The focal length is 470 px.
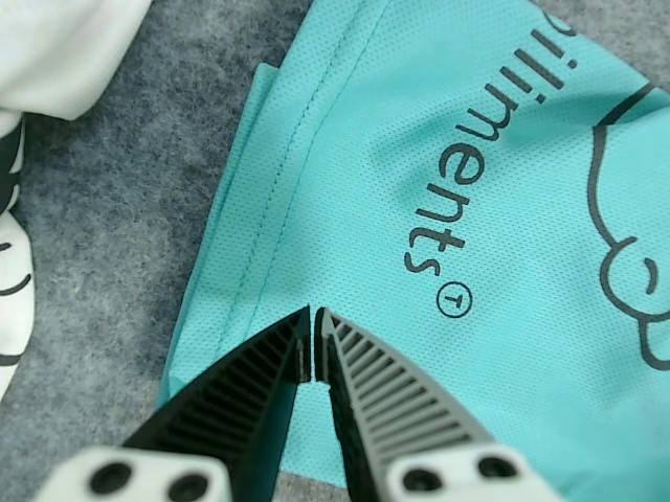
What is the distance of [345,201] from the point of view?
0.447 ft

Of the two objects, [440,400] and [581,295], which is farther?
[581,295]

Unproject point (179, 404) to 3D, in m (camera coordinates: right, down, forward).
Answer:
(-0.027, 0.029, 0.087)

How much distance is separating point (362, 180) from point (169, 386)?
81 millimetres

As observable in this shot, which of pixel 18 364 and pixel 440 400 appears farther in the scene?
pixel 18 364

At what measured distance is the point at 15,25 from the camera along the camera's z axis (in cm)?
10.1

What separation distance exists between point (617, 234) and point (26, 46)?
0.163 m

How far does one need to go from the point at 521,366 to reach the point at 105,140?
14.1cm

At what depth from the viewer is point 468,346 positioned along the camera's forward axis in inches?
5.67

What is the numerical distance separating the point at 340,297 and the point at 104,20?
94 millimetres

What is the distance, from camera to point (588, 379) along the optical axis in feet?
0.492

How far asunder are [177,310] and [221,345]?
0.066 ft

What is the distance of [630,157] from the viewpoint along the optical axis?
137mm

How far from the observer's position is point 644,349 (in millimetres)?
146

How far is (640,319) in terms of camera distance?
5.73 inches

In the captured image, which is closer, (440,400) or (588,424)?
(440,400)

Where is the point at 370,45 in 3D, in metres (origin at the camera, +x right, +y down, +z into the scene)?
(0.011, -0.053, 0.127)

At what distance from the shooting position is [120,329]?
0.145 metres

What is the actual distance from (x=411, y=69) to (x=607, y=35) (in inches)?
2.52

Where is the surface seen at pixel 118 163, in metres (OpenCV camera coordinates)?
(-0.060, -0.024, 0.138)

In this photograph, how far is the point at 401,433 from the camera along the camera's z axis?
3.16 inches
